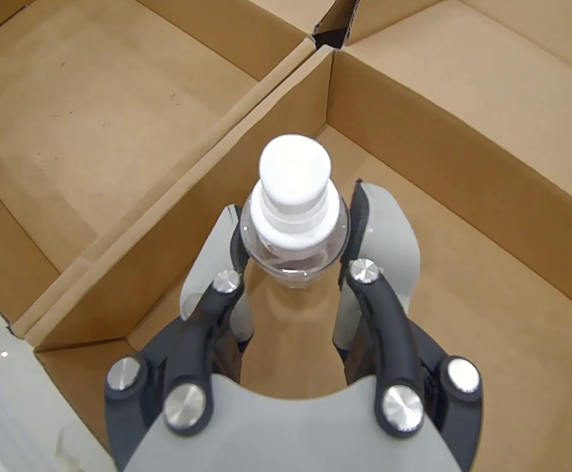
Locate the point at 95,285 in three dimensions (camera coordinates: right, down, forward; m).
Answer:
(-0.086, 0.022, 0.135)

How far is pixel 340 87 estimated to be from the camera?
0.171 meters

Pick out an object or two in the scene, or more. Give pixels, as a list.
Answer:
- clear collar [294, 172]

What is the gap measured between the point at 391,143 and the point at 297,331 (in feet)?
0.439

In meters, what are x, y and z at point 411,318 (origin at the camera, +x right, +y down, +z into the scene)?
(0.077, 0.051, 0.180)

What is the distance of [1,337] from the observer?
0.199m

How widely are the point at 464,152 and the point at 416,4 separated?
0.438ft

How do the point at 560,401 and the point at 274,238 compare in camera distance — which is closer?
the point at 274,238

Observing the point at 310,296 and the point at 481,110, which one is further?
the point at 310,296

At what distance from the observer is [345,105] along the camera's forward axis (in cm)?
18.2

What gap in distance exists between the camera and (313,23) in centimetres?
15.9

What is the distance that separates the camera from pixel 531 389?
0.542 ft

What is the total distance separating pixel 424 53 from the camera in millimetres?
162

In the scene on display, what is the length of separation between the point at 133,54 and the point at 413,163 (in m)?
0.248

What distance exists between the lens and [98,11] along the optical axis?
253 mm

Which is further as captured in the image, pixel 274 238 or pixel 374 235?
pixel 374 235

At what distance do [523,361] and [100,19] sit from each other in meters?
0.432

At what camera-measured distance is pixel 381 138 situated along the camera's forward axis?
18.4 centimetres
